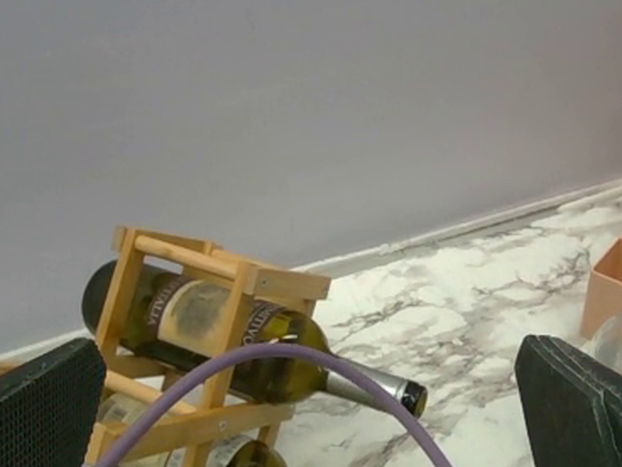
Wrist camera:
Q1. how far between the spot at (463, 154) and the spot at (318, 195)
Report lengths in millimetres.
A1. 179 mm

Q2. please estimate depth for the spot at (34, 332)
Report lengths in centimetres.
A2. 81.8 cm

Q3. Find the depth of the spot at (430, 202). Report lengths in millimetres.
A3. 879 mm

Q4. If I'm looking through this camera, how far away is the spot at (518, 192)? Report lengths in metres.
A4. 0.912 m

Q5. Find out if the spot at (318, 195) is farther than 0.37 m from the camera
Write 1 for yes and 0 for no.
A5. 1

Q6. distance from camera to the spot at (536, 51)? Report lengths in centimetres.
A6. 79.7 cm

